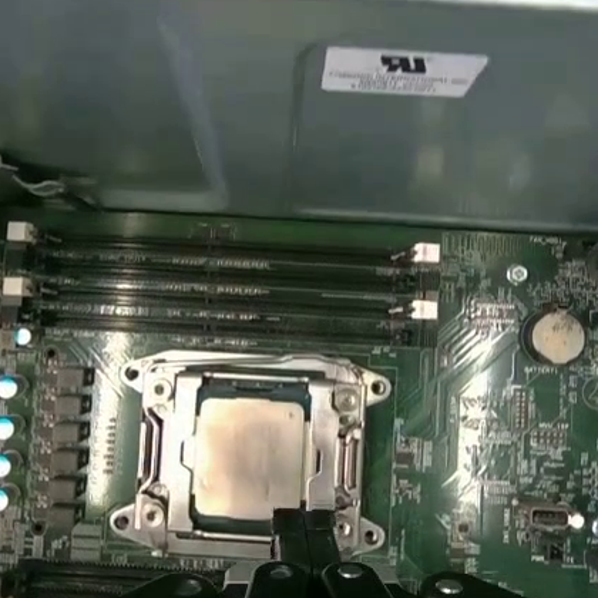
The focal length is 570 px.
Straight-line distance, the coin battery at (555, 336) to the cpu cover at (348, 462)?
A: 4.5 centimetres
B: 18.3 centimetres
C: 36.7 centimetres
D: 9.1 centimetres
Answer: D
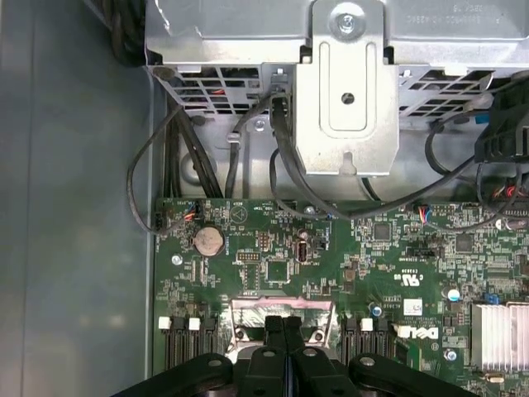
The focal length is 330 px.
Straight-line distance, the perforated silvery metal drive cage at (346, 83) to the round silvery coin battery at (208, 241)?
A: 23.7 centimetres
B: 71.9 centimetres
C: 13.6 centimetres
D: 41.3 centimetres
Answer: C
